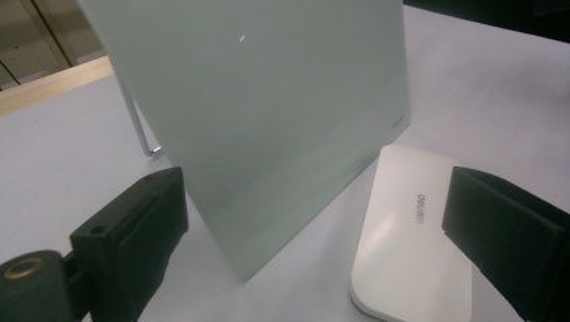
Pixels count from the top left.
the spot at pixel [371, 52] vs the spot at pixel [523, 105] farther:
The spot at pixel [523, 105].
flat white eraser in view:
True.
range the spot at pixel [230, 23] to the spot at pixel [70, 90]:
29.6 centimeters.
